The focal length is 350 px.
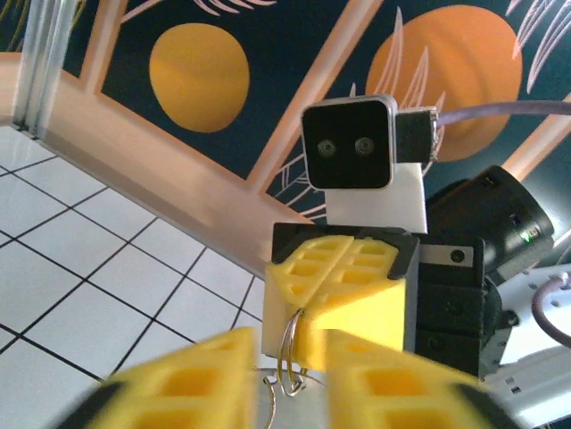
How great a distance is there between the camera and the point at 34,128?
0.659m

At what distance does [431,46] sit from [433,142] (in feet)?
1.482

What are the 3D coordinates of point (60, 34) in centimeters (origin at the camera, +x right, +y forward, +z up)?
(-37.8, 59.1, 30.8)

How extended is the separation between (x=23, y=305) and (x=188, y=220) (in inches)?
13.73

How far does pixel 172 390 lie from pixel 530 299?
11.56 inches

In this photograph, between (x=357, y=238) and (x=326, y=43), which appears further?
(x=326, y=43)

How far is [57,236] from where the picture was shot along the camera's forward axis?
0.477 m

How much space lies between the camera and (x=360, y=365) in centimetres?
7.5

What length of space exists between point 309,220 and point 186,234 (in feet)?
0.748

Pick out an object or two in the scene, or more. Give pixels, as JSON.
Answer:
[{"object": "thin silvery wire keyring", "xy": [290, 353]}]

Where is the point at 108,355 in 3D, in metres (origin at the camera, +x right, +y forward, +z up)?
(-0.196, 0.390, -0.155)

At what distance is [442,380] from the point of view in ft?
0.232

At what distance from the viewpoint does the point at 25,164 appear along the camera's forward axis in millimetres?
550

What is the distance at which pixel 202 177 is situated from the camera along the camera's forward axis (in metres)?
0.673

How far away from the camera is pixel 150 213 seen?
61.9 centimetres

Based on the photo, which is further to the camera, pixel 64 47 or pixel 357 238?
pixel 64 47

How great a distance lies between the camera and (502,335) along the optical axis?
0.253 metres

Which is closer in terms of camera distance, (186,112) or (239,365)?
(239,365)
